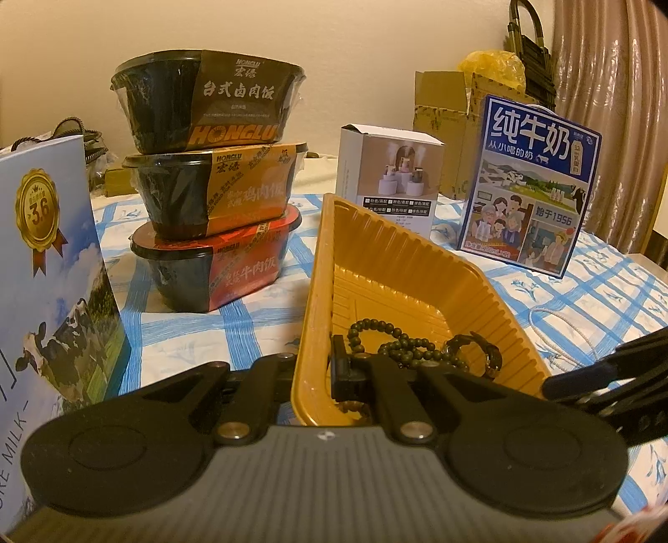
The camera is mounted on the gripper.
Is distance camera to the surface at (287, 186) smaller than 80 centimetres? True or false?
true
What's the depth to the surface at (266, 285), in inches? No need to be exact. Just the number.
14
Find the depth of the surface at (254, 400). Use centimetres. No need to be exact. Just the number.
7
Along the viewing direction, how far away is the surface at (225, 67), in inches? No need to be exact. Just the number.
8
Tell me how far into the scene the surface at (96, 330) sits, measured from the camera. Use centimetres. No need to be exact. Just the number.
18
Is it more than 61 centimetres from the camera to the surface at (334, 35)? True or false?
true
